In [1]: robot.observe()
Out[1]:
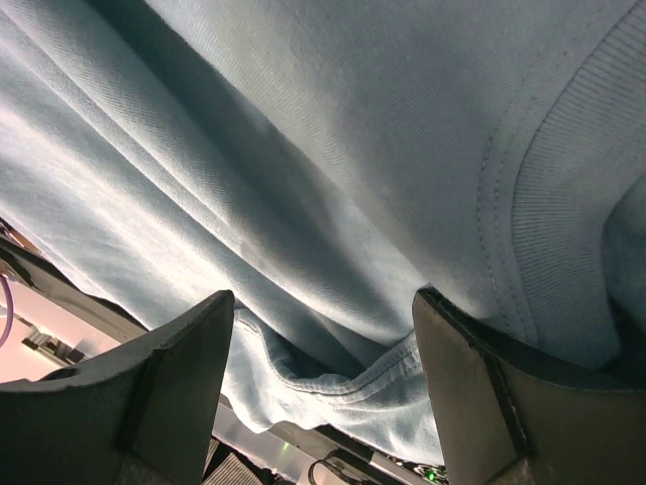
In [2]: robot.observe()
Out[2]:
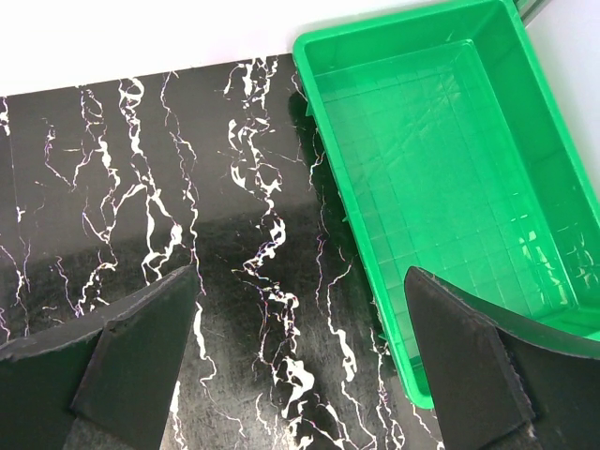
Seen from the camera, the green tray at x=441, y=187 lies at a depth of 41.4 centimeters.
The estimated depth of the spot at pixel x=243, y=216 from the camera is 39.1 centimeters.
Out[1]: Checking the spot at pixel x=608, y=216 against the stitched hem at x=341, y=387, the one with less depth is the spot at pixel x=608, y=216.
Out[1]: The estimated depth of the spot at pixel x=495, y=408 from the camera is 7.9 centimeters.
